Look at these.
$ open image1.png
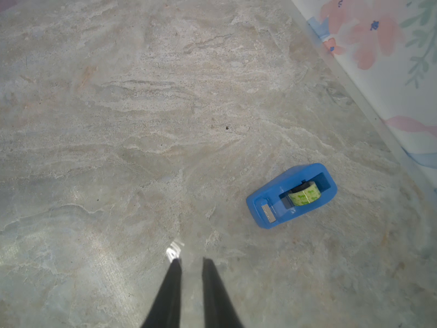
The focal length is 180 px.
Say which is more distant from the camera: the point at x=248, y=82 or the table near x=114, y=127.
the point at x=248, y=82
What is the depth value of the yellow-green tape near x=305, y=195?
27.0 cm
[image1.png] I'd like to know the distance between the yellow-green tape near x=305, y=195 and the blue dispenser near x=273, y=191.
4.1 cm
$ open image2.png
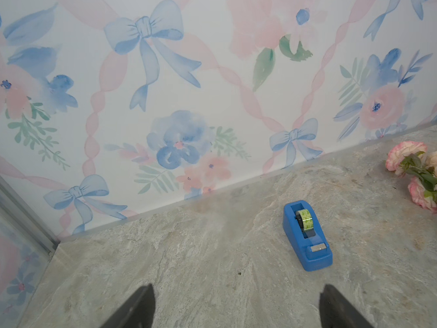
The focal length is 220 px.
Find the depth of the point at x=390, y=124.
62.3 cm
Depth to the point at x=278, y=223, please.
46.0 cm
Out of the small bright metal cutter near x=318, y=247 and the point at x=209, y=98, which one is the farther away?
the point at x=209, y=98
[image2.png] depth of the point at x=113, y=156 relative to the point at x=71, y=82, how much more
8.0 cm
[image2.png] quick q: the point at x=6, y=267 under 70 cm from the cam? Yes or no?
yes
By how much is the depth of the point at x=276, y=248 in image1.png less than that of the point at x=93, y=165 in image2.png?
21.6 cm
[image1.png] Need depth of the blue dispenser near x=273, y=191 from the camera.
28.9 cm
